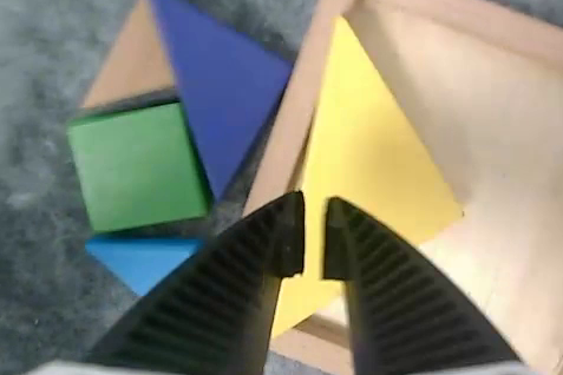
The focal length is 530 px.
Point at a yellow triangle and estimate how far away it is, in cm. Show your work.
Pixel: (371, 150)
Edges: (301, 177), (460, 206)
Size in the image = √((460 − 301)² + (206 − 177)²) = 162 px
Real size ≈ 4.8 cm
Distance = focal length × real size ÷ size in the image = 530 × 4.8 ÷ 162 = 15.7 cm
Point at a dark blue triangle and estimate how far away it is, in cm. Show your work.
Pixel: (216, 85)
Edges: (178, 90), (279, 57)
Size in the image = √((279 − 178)² + (90 − 57)²) = 106 px
Real size ≈ 3.2 cm
Distance = focal length × real size ÷ size in the image = 530 × 3.2 ÷ 106 = 16.0 cm
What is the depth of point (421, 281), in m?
0.098
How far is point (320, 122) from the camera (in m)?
0.160
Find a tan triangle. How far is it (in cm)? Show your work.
Pixel: (133, 61)
Edges: (110, 50), (173, 82)
Size in the image = √((173 − 110)² + (82 − 50)²) = 71 px
Real size ≈ 2.2 cm
Distance = focal length × real size ÷ size in the image = 530 × 2.2 ÷ 71 = 16.4 cm
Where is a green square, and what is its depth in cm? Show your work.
Pixel: (138, 164)
Edges: (81, 183), (195, 153)
Size in the image = √((195 − 81)² + (183 − 153)²) = 118 px
Real size ≈ 3.8 cm
Distance = focal length × real size ÷ size in the image = 530 × 3.8 ÷ 118 = 17.1 cm
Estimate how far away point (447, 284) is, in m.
0.096
